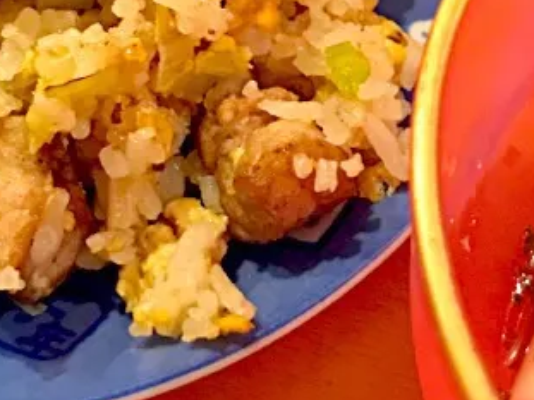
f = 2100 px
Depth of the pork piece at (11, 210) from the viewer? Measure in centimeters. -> That's 28.9cm.
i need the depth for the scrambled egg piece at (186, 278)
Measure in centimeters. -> The scrambled egg piece at (186, 278) sits about 28.7cm away.
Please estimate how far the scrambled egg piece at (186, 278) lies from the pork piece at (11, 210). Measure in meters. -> roughly 0.026m
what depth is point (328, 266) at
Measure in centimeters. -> The camera is 29.3cm from point (328, 266).
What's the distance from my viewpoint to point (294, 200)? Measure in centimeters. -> Somewhere near 29.2cm.
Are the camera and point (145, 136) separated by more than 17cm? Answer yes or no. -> Yes.
